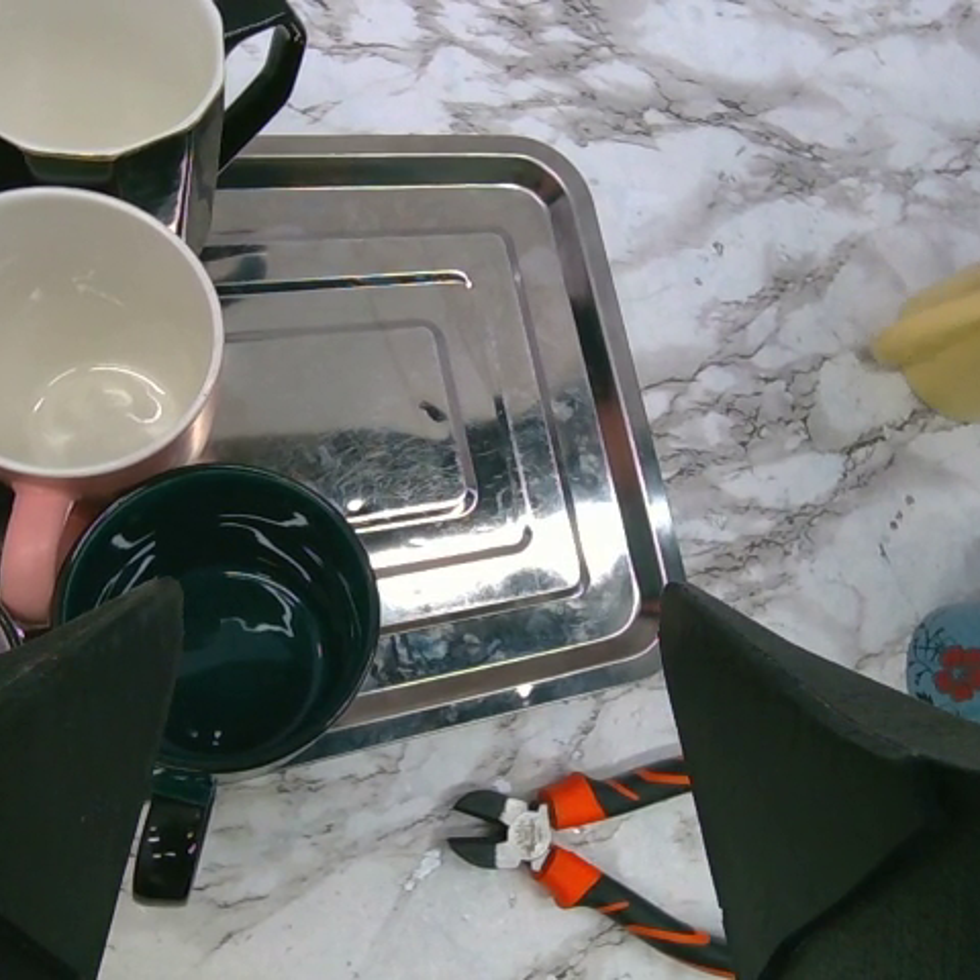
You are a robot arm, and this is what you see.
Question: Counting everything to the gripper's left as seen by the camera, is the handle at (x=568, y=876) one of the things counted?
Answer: No

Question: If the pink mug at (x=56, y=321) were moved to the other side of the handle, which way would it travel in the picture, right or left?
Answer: Right

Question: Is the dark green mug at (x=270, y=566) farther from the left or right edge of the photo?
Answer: Right

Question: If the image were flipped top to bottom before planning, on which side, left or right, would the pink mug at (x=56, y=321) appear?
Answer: Left

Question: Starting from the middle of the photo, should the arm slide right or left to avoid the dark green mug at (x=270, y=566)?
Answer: Right

